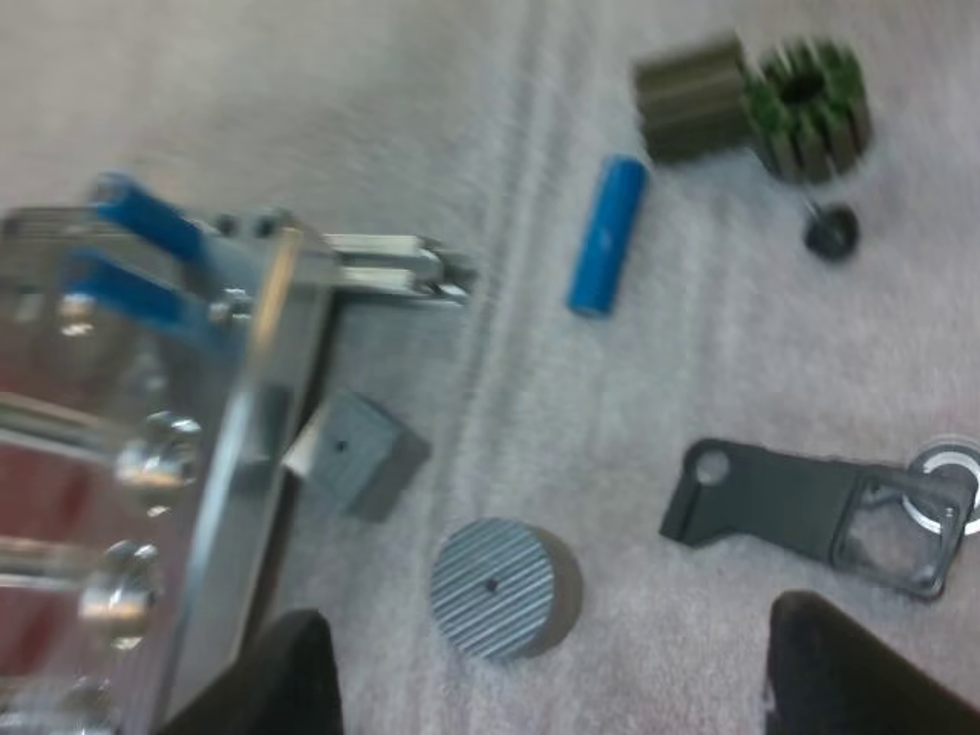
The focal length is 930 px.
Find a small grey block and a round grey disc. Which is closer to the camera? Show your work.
Small grey block: pixel (369, 455), depth ≈ 36.9 cm
Round grey disc: pixel (506, 578), depth ≈ 33.2 cm
Comparison: 33.2 < 36.9
Closer: round grey disc
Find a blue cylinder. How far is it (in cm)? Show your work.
Location: (623, 175)
Edge pixels: (587, 316), (629, 156)
Size in pixels = √((629 − 587)² + (316 − 156)²) = 165 px
Physical size ≈ 6.8 cm
Depth = focal length × physical size ÷ size in pixels = 930 × 6.8 ÷ 165 = 38.3 cm
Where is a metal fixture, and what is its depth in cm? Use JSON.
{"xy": [117, 585], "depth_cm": 37.1}
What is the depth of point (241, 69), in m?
0.513
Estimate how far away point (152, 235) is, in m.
0.385
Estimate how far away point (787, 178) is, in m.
0.351
